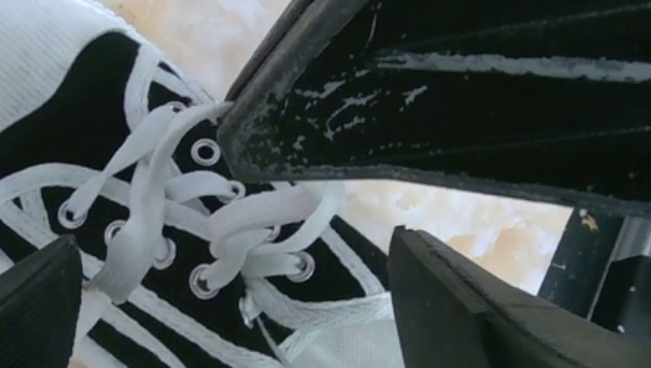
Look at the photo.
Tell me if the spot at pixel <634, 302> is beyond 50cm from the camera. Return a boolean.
false
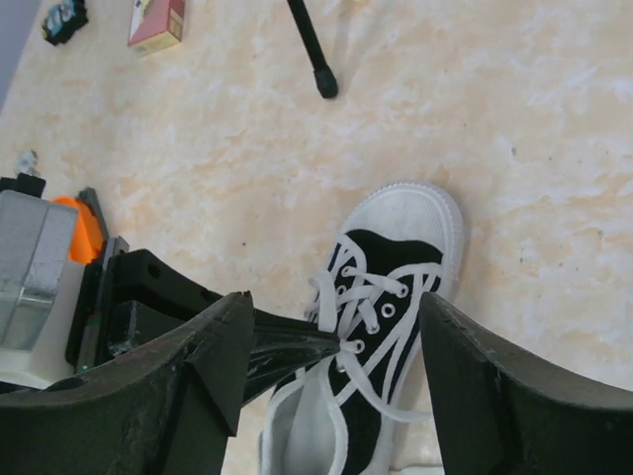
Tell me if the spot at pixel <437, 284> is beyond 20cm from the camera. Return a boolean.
true
